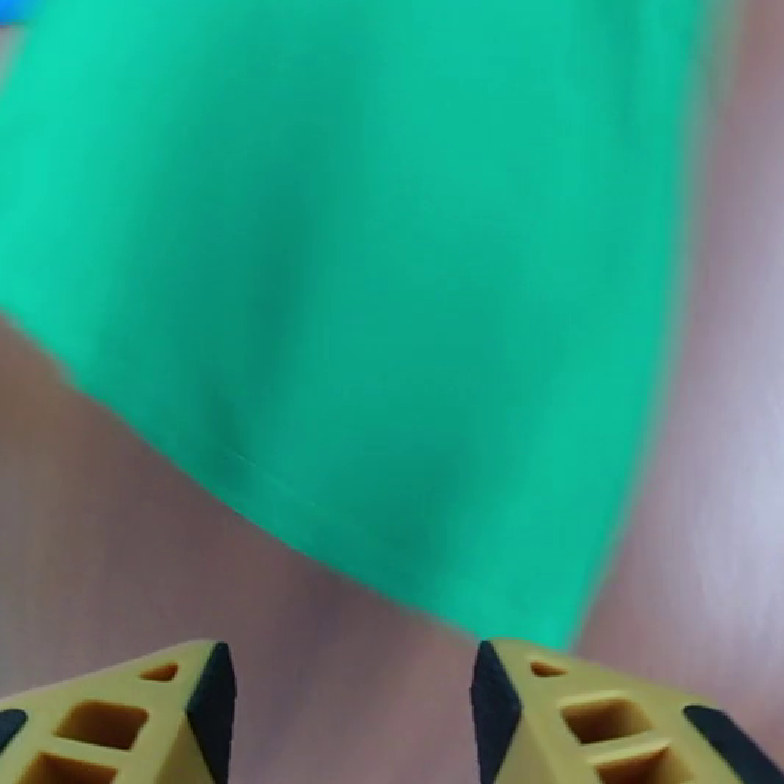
**Question:** Check whether the end effector's approach axis comes within 9 mm of the green garment near (390, 256).
**Answer:** nope

**Question:** Tool tip moves 64 mm along its heading. Still short of the green garment near (390, 256) afterwards?
**Answer:** yep

